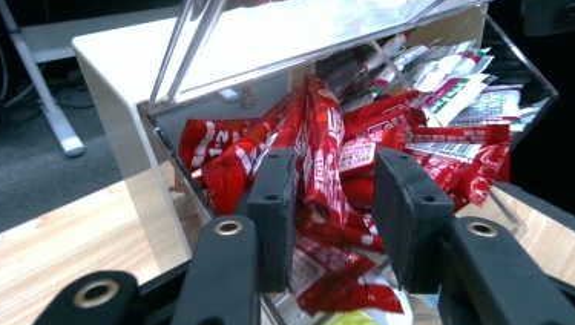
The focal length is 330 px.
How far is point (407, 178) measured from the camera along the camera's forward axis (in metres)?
0.08

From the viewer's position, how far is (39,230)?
14.30 inches

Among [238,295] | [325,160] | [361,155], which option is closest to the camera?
[238,295]

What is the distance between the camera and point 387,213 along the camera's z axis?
3.45 inches

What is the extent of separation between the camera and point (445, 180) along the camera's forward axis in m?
0.13

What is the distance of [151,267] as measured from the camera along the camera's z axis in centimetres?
33.8

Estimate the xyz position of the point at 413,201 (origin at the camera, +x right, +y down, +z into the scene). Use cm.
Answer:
(2.8, 0.9, 7.2)

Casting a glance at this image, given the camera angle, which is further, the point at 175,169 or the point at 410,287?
the point at 175,169

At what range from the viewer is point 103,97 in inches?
5.24

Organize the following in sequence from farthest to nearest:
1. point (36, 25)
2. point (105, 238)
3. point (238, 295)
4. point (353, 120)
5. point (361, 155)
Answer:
point (36, 25)
point (105, 238)
point (353, 120)
point (361, 155)
point (238, 295)

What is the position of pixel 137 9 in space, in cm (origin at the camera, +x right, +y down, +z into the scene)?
(-75.9, -77.3, 169.7)

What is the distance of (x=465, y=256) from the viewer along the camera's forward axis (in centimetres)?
6.1

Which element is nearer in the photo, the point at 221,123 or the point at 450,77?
the point at 221,123

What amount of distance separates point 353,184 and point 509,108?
0.16m

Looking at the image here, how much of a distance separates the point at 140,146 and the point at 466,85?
0.19 m

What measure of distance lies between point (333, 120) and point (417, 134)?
6.3cm

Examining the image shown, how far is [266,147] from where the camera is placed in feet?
0.38

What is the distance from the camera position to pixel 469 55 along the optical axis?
0.24 metres

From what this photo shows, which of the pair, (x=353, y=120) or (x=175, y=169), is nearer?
(x=175, y=169)

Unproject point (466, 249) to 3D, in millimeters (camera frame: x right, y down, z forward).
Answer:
(34, 17, 62)

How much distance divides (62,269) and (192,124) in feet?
0.98

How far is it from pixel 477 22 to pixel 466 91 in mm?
88

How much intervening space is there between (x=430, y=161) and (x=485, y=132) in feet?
0.11
